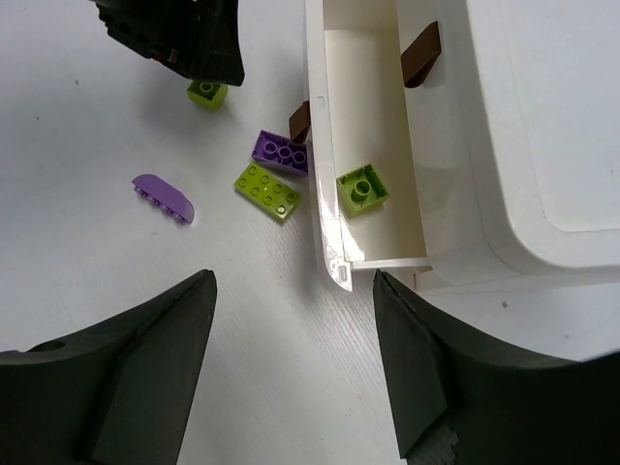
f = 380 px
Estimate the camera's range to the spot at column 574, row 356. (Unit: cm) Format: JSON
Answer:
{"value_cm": 39.3}
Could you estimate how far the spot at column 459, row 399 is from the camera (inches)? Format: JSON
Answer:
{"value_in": 2.7}
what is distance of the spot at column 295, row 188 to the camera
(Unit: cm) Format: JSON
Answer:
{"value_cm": 41.1}
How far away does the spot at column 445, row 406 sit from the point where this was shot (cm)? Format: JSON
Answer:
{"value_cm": 7.4}
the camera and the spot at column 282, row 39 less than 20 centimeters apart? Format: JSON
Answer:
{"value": false}
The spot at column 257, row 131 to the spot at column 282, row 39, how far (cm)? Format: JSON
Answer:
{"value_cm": 12.2}
